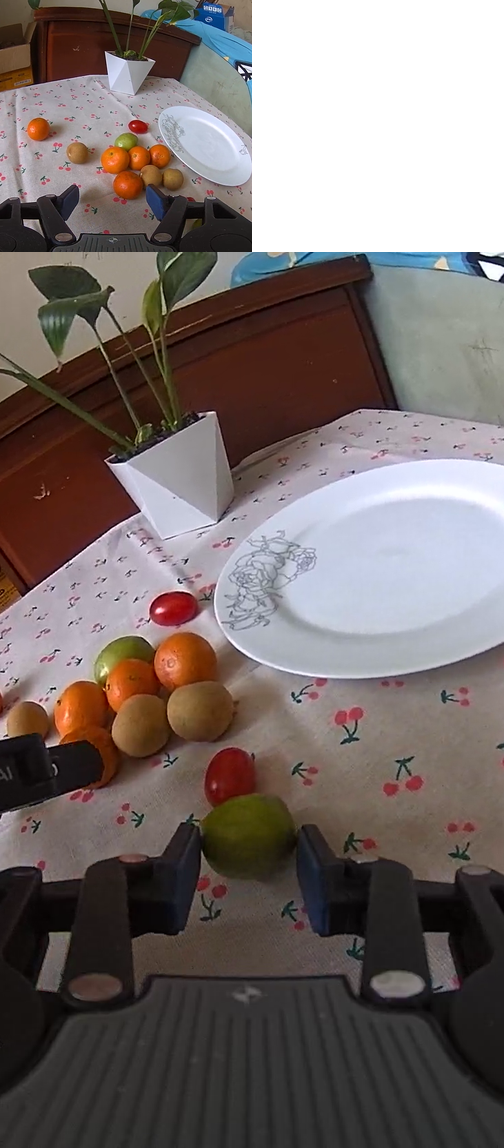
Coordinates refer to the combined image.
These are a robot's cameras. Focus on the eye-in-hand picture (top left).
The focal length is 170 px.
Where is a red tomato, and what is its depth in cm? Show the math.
Location: (137, 126)
Endpoints: (128, 123), (147, 130)
Apparent size = √((147 - 128)² + (130 - 123)²) = 20 px
Physical size ≈ 3.1 cm
Distance from the camera = focal length × physical size / apparent size = 170 × 3.1 / 20 = 26.4 cm
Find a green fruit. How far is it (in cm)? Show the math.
Location: (126, 141)
Endpoints: (117, 137), (136, 145)
Apparent size = √((136 - 117)² + (145 - 137)²) = 21 px
Physical size ≈ 2.6 cm
Distance from the camera = focal length × physical size / apparent size = 170 × 2.6 / 21 = 21.0 cm
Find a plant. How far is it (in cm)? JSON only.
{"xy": [127, 73], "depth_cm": 32.1}
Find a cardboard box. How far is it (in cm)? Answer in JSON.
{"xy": [10, 59], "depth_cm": 34.9}
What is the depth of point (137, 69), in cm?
32.0
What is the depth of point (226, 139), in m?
0.298
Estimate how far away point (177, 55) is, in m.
0.451
